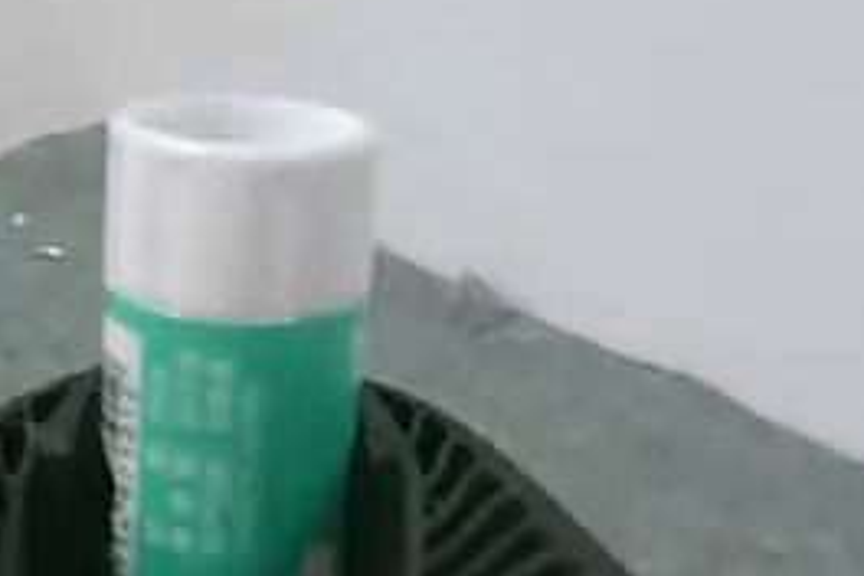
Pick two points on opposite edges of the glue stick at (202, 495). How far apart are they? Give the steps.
Physical span ≈ 1.8 cm
Opposite edges: (113, 493), (342, 500)
Apparent span = sqrt((342 - 113)^2 + (500 - 493)^2) = 229 px
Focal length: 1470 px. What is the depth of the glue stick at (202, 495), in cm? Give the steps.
Depth = focal length * physical span / apparent span = 1470 * 1.8 / 229 = 11.6 cm
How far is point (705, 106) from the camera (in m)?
0.56
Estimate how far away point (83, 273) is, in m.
0.61
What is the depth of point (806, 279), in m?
0.54
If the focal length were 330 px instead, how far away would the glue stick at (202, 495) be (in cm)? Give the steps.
Depth = focal length * physical span / apparent span = 330 * 1.8 / 229 = 2.6 cm
